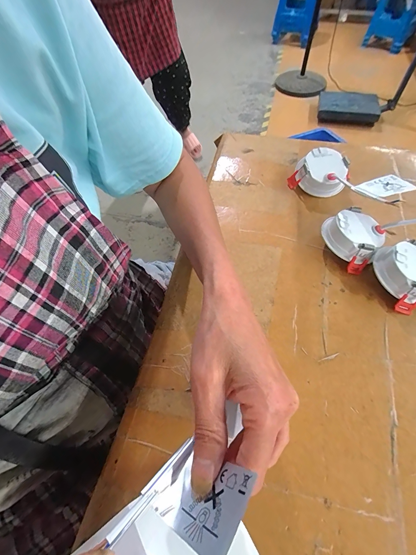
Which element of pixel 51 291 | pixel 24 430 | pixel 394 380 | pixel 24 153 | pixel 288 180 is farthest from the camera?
pixel 288 180

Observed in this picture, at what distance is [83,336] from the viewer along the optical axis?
0.312 meters

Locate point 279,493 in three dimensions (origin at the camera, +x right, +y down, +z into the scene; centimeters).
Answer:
(5.5, 16.6, 20.2)

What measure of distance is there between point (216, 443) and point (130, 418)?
4.43 inches

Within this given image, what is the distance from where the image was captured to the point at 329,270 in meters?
0.317

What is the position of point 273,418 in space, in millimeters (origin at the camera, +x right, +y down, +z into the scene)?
(34, 75, 140)

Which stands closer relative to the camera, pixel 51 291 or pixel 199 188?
pixel 51 291

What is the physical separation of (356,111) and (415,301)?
251.4 centimetres

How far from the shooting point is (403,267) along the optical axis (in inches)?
10.72

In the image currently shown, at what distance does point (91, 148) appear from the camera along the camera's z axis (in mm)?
240

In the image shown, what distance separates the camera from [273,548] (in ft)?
0.605

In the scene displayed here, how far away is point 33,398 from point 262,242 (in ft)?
1.008

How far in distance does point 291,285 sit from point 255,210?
0.413 feet

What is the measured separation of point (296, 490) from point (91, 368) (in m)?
0.229

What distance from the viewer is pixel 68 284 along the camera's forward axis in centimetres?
20.6

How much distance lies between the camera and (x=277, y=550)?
18.4cm

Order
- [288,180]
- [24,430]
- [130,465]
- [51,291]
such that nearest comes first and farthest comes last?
[51,291] → [130,465] → [24,430] → [288,180]

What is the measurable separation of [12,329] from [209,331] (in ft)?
0.427

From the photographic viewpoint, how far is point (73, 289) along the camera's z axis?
0.692 feet

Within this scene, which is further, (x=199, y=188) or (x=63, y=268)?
(x=199, y=188)

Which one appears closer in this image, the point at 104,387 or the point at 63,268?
the point at 63,268

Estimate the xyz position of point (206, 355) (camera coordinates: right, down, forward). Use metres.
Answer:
(-0.001, 0.048, 0.164)

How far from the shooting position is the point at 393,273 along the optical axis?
0.277m
